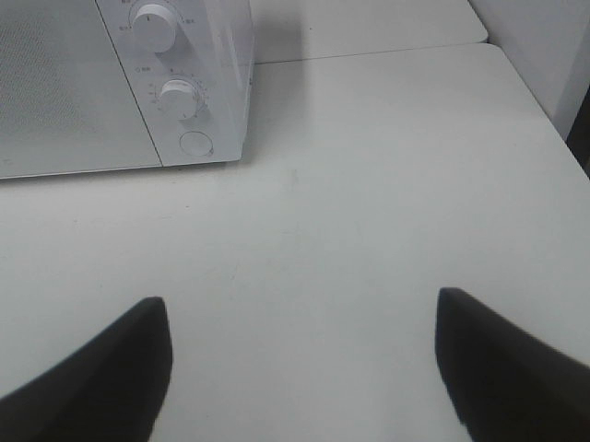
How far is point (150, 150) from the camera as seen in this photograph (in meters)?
0.50

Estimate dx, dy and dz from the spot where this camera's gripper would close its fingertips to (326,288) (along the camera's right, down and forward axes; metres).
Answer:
(0.028, 0.045, 0.297)

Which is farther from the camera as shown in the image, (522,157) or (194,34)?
(522,157)

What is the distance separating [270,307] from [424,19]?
56.8 centimetres

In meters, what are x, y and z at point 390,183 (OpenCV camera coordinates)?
(0.104, -0.023, 0.505)

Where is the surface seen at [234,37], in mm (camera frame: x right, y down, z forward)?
(-67, -183, 506)

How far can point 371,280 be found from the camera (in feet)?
1.38

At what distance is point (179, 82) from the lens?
438 millimetres

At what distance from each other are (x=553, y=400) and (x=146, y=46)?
1.324ft

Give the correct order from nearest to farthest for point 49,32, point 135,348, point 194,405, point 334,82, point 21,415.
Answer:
point 21,415, point 135,348, point 194,405, point 49,32, point 334,82

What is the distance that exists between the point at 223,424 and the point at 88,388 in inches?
11.57

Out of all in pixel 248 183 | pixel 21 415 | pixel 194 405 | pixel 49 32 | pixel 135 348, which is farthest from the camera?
pixel 248 183

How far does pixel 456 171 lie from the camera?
1.690ft

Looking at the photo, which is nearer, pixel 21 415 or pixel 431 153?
pixel 21 415

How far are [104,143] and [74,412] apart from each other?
46.2 cm

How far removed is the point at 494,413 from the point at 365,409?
0.911ft

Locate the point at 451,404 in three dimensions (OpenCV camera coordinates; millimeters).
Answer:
(36, 47, 108)

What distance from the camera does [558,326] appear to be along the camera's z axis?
1.259 feet

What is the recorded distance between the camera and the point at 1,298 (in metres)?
0.42

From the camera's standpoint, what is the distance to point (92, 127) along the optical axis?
479 millimetres

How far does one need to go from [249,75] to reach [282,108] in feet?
0.20

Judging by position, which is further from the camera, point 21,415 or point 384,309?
point 384,309

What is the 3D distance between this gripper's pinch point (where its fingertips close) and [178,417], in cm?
27.5

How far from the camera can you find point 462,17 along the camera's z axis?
74.8cm

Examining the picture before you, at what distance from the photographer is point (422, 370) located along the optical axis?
36.3cm

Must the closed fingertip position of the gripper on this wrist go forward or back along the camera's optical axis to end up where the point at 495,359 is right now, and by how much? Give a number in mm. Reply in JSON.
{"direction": "back", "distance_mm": 28}

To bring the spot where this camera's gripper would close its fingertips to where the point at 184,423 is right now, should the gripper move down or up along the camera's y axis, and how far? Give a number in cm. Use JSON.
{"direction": "down", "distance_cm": 13.1}
